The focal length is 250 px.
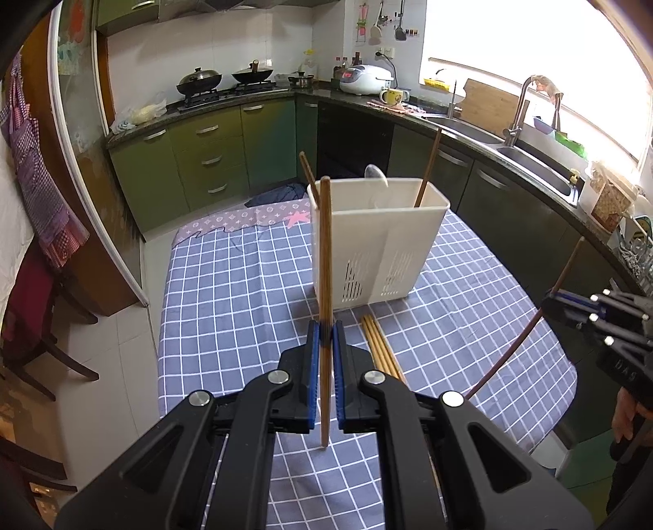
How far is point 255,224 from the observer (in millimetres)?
457

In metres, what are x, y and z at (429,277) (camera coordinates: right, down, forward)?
(0.169, 0.016, 0.376)

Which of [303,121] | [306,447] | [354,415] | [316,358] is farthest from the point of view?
[303,121]

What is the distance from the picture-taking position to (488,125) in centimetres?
93.4

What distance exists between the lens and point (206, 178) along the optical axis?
1480mm

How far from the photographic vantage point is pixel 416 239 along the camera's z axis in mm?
258

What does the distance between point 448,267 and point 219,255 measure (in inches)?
15.34

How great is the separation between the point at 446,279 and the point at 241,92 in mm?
1774

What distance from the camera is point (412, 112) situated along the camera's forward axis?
0.97 meters

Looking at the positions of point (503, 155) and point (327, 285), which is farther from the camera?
point (503, 155)

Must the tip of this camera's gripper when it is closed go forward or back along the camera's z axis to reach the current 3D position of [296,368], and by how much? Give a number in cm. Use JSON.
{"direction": "back", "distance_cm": 4.4}

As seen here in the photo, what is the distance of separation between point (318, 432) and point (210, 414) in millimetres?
206

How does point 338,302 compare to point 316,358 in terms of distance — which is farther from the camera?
point 338,302

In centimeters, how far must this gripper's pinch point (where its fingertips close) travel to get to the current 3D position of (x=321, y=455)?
17.3

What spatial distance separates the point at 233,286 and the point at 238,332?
7.9 centimetres

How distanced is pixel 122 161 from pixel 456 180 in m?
1.74

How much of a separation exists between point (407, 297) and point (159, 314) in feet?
4.12

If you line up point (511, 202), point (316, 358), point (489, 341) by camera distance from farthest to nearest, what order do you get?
point (511, 202) → point (489, 341) → point (316, 358)

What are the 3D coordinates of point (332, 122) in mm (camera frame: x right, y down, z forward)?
(47, -825, 1270)

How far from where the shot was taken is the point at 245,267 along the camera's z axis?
14.98 inches

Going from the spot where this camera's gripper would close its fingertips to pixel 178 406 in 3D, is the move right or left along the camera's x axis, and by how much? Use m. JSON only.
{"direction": "left", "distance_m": 0.046}

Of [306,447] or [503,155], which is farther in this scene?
[503,155]

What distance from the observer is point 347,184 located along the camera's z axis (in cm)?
26.0

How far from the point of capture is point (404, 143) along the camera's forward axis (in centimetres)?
94.3

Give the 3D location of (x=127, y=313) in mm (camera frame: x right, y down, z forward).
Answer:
(-1107, 264, 1076)

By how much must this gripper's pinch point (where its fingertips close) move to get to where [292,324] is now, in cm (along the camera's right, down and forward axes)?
(-4.0, 3.9, 18.4)

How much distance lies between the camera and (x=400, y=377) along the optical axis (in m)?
0.26
